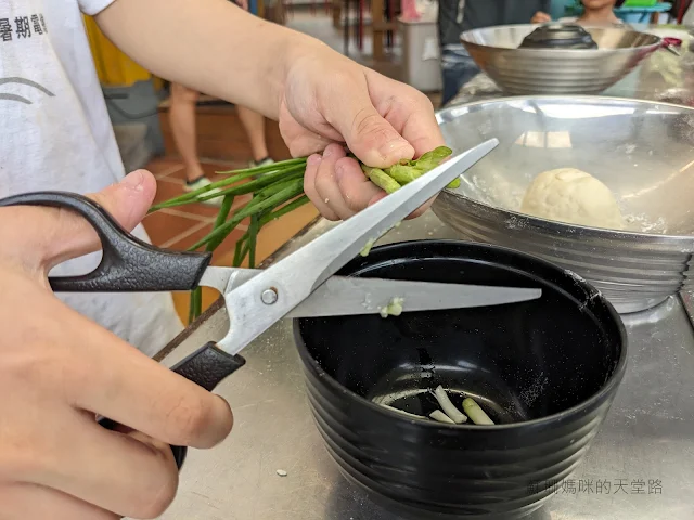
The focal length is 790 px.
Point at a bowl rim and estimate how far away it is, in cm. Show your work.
Pixel: (467, 427)
Edges: (301, 355), (627, 355)
Span in the image = 627 - 301 = 326 px
True span ~ 16.1 cm
Depth = focal length * true span / span in the image = 790 * 16.1 / 326 = 39.0 cm
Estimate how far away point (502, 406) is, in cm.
50.4
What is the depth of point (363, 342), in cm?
49.9
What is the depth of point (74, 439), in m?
0.376
